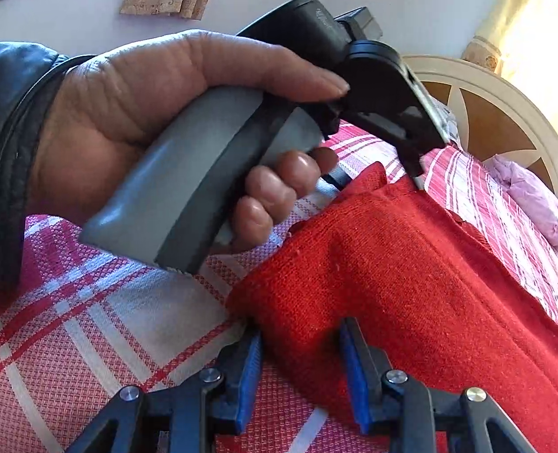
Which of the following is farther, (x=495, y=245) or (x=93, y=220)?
(x=495, y=245)

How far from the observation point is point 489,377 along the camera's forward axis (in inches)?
3.82

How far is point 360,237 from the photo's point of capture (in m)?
0.14

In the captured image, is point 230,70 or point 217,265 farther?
point 217,265

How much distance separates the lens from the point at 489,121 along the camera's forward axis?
44.85 inches

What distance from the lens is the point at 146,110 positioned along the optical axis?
0.274 ft

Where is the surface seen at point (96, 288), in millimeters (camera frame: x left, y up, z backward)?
(84, -26, -103)

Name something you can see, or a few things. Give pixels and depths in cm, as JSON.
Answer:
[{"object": "red sweater", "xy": [430, 281], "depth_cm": 13.8}]

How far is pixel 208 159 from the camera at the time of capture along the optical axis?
0.09 metres

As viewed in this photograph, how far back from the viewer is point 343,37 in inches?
4.02

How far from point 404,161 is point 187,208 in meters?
0.16

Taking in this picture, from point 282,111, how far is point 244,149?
1.19 inches

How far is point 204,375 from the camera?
0.07 metres

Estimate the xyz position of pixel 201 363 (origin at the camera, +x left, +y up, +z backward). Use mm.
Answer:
(32, -54, -97)

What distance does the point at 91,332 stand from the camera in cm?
8.7

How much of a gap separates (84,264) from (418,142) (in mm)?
203

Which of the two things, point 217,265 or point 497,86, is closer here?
point 217,265

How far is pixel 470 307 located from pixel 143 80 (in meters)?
0.20
